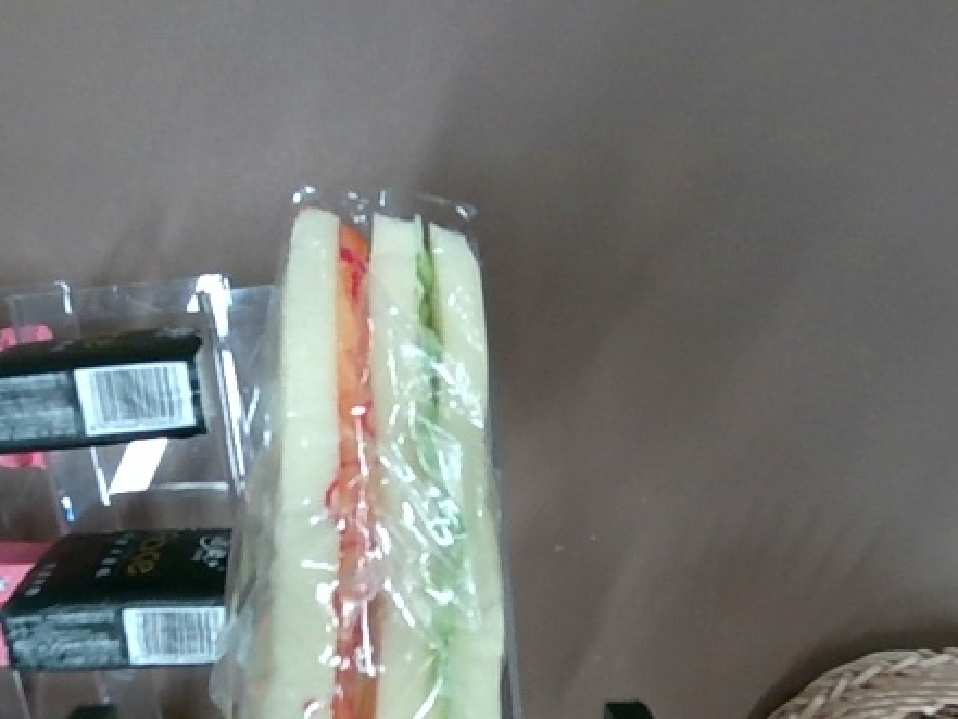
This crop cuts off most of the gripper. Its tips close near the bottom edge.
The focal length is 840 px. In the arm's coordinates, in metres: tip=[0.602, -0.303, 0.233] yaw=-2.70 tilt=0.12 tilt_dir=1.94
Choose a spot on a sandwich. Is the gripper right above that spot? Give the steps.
Sandwich: pixel (372, 598)
Going straight down, the gripper lands at: (369, 711)
Gap right in the image ≈ 0.000 m
Gap up in the image ≈ 0.017 m
Image right, in the arm's axes = (cos(yaw), sin(yaw)) = (cos(-2.70), sin(-2.70)) = (-0.904, -0.427)
Image up, in the arm's axes = (-sin(yaw), cos(yaw)) = (0.427, -0.904)
Move = gap right × image right + gap up × image up = 0.000 × (-0.904, -0.427) + 0.017 × (0.427, -0.904) = (0.007, -0.015) m
New position = tip + move = (0.602, -0.303) + (0.007, -0.015) = (0.609, -0.318) m
Distance to move = √(0.007² + (-0.015)²) = 0.017 m
Lined up (within 0.02 m)? 0.017 < 0.02, so yes
